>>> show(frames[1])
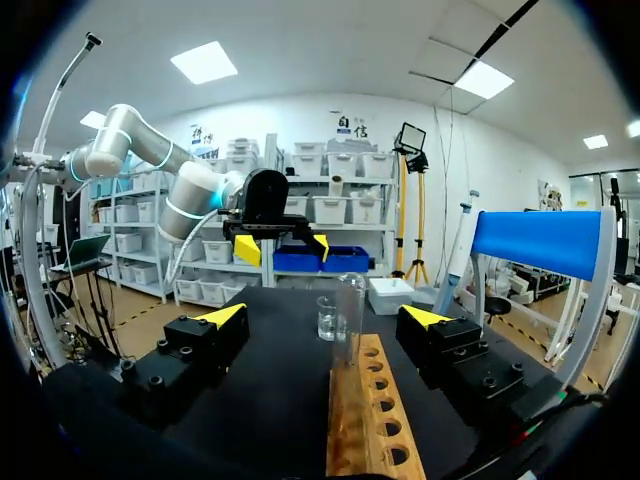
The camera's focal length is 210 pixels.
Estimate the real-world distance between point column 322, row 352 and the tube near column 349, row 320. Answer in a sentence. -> I'd say 0.28 m.
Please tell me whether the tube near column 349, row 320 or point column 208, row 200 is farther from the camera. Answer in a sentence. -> My answer is point column 208, row 200.
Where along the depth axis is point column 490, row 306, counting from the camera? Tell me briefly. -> Looks like 1.23 m.
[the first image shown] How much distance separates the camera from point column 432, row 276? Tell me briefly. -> Maybe 2.38 m.
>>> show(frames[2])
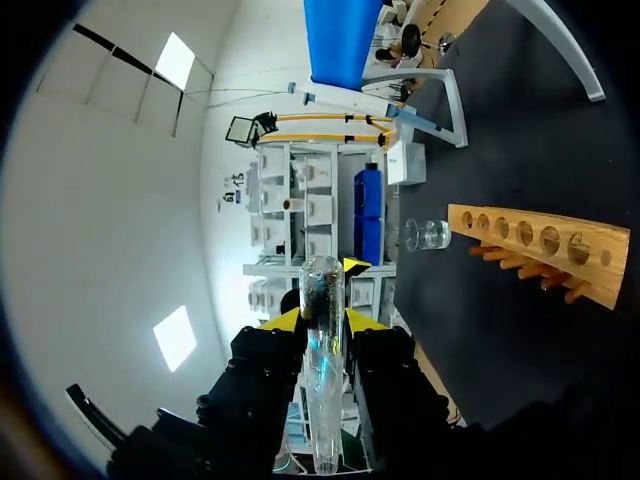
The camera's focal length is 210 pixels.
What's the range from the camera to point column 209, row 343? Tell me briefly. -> 2.36 m or so.
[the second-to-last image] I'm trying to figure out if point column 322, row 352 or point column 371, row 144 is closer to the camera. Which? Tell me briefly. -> point column 322, row 352
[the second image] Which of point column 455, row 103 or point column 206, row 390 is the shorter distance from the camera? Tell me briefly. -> Point column 455, row 103, it seems.
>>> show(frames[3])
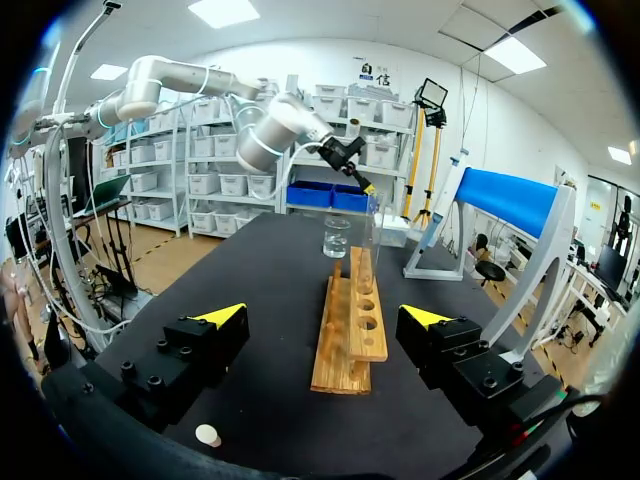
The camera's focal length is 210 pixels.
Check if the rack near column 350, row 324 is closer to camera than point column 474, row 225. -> Yes
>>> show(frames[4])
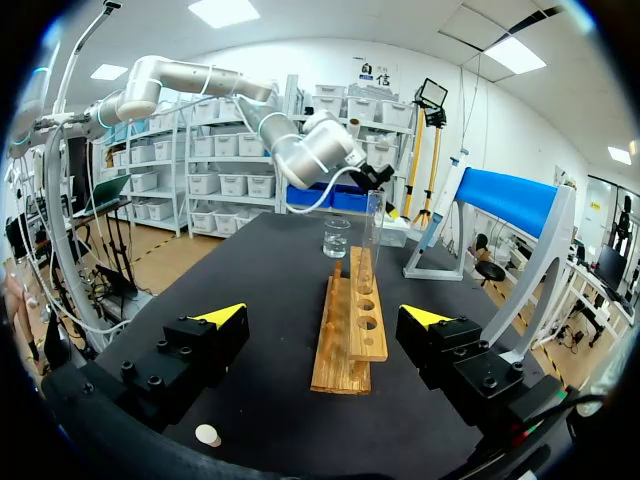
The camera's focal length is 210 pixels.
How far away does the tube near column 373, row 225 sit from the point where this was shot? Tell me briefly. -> Estimated at 0.23 m.
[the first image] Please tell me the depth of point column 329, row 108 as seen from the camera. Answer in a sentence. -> I'd estimate 2.27 m.
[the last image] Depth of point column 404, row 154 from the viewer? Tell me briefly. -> Approximately 2.03 m.
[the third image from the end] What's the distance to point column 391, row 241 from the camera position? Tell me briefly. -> 2.10 m, roughly.
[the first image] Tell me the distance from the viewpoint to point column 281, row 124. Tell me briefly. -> Looks like 2.29 m.
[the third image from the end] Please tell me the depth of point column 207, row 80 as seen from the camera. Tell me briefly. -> Close to 1.99 m.
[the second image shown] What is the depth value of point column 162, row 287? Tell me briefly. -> Approximately 1.61 m.
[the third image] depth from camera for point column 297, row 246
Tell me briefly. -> About 0.57 m.
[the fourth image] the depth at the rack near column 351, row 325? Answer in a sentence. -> That's 0.20 m.
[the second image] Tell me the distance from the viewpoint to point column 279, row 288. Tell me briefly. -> 2.06 m or so.
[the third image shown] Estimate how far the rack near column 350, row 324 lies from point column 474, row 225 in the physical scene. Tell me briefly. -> Straight line: 2.82 m.
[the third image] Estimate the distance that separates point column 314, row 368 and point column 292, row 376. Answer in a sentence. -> The distance is about 0.03 m.
